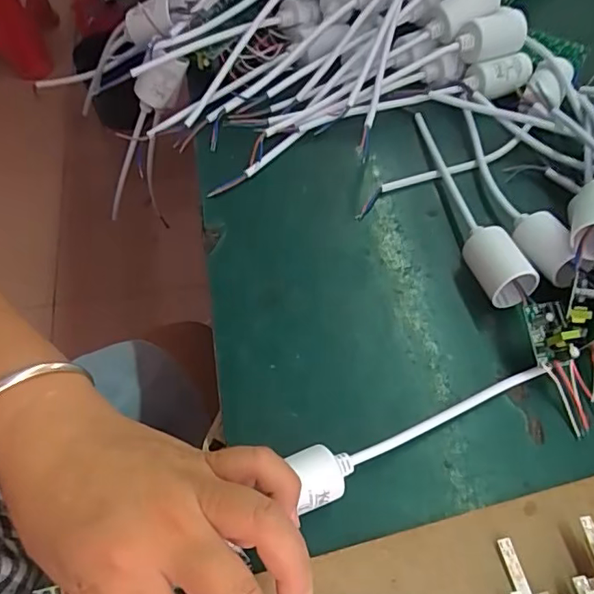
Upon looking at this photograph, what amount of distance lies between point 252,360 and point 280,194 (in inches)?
5.52

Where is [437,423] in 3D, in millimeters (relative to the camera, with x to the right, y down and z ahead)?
(75, 70, 276)

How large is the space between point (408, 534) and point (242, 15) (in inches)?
16.46

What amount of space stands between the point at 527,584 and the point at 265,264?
230 millimetres

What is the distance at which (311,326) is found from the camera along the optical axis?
0.316 meters

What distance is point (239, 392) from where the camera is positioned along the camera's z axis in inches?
11.54

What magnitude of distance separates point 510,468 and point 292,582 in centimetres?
14.1

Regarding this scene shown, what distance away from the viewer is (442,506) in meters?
0.253

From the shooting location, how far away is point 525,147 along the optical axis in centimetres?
41.4

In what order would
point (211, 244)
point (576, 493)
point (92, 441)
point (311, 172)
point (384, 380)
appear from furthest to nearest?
point (311, 172) → point (211, 244) → point (384, 380) → point (576, 493) → point (92, 441)

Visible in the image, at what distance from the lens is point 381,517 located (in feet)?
0.808

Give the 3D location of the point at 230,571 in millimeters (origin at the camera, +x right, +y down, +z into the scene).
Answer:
(-24, 99, 173)

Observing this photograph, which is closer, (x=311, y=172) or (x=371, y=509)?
(x=371, y=509)

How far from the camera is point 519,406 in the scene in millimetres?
289

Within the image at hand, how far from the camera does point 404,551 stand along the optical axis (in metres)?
0.234

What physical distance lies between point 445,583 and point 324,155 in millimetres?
308

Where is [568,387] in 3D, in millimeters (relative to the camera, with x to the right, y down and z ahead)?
(147, 52, 287)

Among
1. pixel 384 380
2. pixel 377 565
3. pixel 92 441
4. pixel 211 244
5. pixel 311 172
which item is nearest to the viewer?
pixel 92 441

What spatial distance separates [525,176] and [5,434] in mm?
369

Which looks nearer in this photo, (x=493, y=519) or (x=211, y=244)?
(x=493, y=519)

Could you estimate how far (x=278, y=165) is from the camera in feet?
1.358

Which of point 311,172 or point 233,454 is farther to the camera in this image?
point 311,172

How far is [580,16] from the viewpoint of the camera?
0.608 m
